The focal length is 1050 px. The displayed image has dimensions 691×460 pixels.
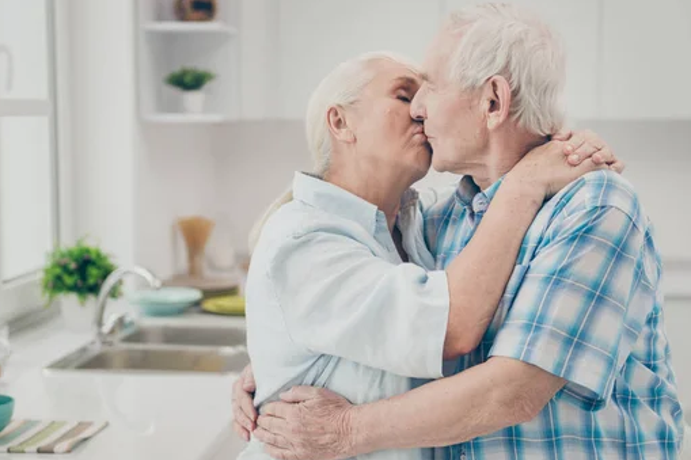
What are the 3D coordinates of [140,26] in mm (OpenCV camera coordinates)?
(-710, -705, 3624)

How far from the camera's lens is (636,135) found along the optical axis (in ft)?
15.1

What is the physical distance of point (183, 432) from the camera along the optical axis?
226 centimetres

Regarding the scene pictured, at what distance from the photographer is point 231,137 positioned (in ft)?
15.5

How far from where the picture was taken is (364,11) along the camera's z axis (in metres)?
4.16

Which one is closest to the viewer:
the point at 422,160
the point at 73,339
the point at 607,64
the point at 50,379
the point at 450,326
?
the point at 450,326

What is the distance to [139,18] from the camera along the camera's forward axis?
3610 millimetres

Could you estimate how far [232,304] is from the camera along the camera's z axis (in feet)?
11.7

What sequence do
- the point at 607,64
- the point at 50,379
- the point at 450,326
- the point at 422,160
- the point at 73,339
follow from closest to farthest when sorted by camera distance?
1. the point at 450,326
2. the point at 422,160
3. the point at 50,379
4. the point at 73,339
5. the point at 607,64

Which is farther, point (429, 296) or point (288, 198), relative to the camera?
point (288, 198)

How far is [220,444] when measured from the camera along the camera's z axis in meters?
2.26

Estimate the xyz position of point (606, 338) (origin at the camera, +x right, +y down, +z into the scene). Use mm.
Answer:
(368, 153, 1476)

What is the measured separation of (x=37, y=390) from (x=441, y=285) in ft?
4.87

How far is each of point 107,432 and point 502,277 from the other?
110 cm

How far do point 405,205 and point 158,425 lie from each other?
81 centimetres

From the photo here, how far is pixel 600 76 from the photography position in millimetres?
4136

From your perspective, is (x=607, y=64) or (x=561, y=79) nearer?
(x=561, y=79)

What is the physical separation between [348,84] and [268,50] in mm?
2474

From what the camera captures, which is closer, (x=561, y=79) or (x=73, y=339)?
(x=561, y=79)

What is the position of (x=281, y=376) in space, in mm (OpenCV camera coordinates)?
(-104, 238, 1701)

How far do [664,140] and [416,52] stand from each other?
1249 millimetres

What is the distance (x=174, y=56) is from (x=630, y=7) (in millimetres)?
1783

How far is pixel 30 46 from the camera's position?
3.43m
